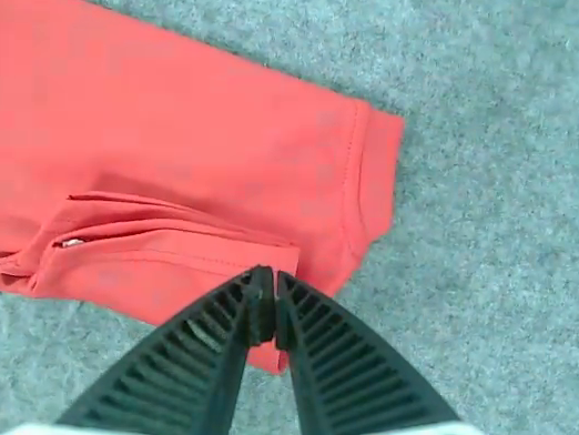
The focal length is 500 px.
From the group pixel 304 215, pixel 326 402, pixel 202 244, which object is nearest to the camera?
pixel 326 402

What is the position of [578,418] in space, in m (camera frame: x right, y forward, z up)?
(0.178, 0.307, -0.124)

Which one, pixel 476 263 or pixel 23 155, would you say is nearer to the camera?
pixel 23 155

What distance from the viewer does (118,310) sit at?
24.4 cm

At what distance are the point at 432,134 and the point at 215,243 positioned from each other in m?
0.125

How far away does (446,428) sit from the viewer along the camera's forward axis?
7.8 cm

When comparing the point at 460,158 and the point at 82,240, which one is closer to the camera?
the point at 82,240

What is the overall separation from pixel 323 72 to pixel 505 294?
16.1 cm

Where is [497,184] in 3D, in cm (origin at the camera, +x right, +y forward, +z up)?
(11.4, 27.0, 1.8)

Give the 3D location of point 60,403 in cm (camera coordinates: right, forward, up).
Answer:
(-11.5, 26.1, -9.3)

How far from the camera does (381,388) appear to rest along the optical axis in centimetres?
8.9

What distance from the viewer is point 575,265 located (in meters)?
0.285

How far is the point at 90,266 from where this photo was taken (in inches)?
9.32

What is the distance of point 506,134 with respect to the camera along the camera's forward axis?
0.265 meters

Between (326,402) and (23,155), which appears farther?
(23,155)

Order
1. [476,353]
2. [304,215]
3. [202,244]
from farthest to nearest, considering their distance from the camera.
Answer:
[476,353] > [304,215] > [202,244]

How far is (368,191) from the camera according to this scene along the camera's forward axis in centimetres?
24.9

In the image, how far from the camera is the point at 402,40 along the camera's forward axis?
24.7 cm

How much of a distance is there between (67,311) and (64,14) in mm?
139

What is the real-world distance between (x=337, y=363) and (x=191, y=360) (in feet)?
0.091

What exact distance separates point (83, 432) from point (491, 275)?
0.249 meters

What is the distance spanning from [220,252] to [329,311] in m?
0.124

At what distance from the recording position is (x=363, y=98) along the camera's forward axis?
24.9cm
